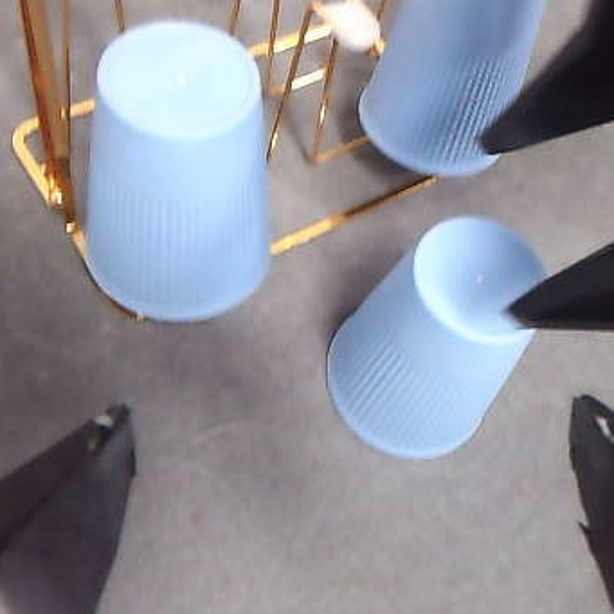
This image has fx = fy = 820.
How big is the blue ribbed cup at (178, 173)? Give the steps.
Physical span ≈ 12.3 cm
Edges: (178, 22), (178, 319)
Span in the image = 319 - 22 = 297 px
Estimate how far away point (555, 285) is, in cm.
26.7
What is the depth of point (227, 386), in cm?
38.8
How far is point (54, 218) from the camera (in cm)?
41.4
